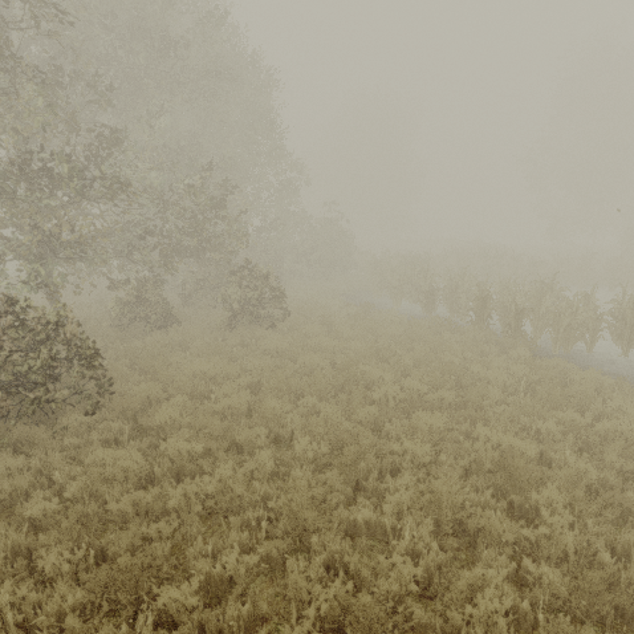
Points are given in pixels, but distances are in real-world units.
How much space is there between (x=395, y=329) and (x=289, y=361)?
375 centimetres

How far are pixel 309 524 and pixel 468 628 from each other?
2143mm

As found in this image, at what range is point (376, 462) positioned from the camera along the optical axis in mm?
6046

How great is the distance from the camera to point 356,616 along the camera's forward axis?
3.72 metres

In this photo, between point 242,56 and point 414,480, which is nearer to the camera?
point 414,480

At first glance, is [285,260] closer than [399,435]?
No

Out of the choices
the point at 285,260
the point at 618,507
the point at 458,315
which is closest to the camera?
the point at 618,507

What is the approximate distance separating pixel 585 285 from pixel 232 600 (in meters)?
25.1

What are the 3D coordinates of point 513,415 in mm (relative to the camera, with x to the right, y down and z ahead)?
(3675, 1860, 7628)

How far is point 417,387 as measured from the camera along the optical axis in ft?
27.4

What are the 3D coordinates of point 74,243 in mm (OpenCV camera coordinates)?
(-5948, -1746, 10929)

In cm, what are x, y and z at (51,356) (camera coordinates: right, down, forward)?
(-447, 70, 729)

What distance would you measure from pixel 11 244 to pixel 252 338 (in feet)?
21.7

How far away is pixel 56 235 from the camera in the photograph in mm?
9877

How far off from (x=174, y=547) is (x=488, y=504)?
3962mm

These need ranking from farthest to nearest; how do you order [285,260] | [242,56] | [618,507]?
[285,260]
[242,56]
[618,507]

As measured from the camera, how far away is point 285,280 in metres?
23.5

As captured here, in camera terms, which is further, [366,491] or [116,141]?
[116,141]

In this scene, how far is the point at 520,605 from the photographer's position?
3.60 m
